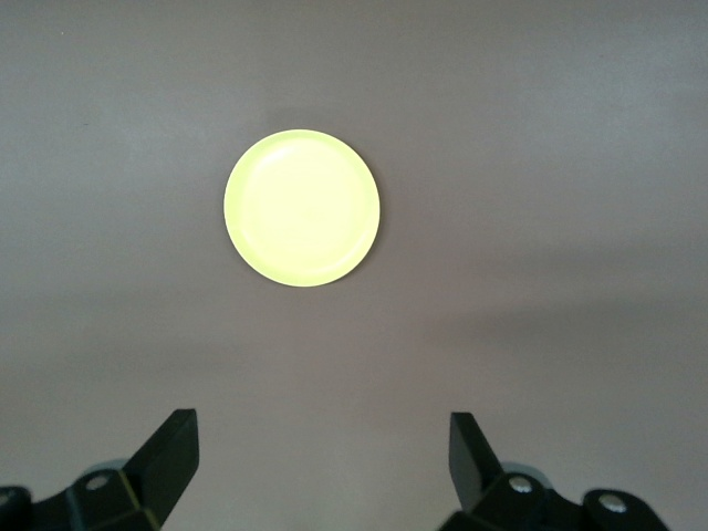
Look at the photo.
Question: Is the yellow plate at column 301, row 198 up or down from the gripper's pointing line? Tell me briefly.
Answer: Move up.

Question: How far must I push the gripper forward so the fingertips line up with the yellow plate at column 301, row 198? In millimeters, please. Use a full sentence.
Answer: In the gripper's forward direction, the gap from the tips to the yellow plate at column 301, row 198 measures 367mm.

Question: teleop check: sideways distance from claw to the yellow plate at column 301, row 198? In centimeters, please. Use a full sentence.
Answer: The off-center distance of the yellow plate at column 301, row 198 from the gripper centerline is 5cm to the left.

